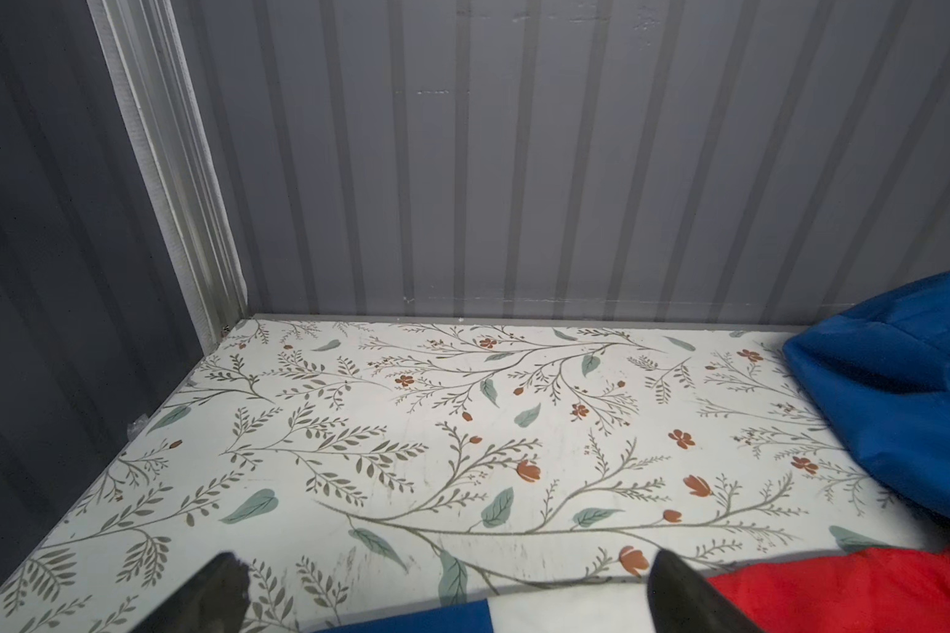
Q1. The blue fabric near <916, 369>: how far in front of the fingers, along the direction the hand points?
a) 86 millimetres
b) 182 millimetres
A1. b)

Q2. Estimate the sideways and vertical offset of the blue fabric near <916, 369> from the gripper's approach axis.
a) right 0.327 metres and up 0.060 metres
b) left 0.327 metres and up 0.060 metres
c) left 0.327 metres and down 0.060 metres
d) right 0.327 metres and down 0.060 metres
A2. d)

